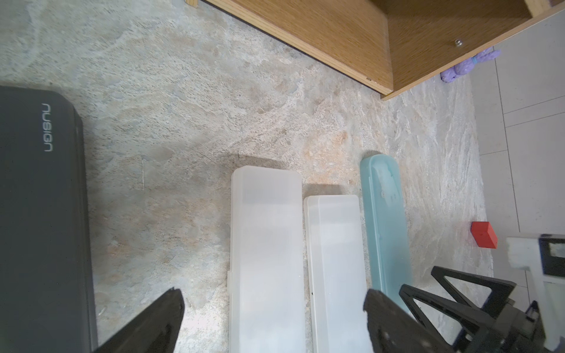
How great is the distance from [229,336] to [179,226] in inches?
3.97

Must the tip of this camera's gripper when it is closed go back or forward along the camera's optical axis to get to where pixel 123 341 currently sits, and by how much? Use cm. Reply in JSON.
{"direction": "back", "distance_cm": 3.3}

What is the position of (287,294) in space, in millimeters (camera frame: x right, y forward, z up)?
(11, 187, -98)

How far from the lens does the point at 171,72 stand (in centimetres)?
17.4

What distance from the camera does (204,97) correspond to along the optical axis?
18.6cm

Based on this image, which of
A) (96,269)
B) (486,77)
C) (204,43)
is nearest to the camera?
(96,269)

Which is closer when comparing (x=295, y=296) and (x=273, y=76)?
(x=295, y=296)

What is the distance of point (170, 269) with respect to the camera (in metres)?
0.157

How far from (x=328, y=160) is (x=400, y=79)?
0.180 meters

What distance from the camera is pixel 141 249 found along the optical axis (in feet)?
0.490

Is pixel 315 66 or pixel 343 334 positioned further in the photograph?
pixel 315 66

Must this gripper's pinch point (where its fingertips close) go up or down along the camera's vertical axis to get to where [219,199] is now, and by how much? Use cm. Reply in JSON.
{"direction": "up", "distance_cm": 3.7}

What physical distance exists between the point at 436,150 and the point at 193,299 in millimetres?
503

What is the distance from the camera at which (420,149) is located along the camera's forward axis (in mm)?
382

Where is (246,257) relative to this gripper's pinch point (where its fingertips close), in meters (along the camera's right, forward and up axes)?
(-0.025, 0.071, -0.008)

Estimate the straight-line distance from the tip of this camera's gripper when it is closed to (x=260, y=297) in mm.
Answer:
88

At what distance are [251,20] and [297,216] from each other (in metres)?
0.195

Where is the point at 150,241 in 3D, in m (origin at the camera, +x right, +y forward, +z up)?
(-0.097, 0.153, -0.042)

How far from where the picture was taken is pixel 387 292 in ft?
0.875

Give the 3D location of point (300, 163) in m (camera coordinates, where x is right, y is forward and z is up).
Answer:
(0.029, 0.234, 0.022)

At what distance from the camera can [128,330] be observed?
0.222ft

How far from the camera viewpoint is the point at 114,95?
15.2cm

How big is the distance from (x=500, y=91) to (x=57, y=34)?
886 mm

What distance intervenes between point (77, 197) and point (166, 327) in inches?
3.83

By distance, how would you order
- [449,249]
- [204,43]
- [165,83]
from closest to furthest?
[165,83]
[204,43]
[449,249]

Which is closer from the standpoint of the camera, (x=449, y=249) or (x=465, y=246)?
(x=449, y=249)

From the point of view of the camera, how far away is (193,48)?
0.186 metres
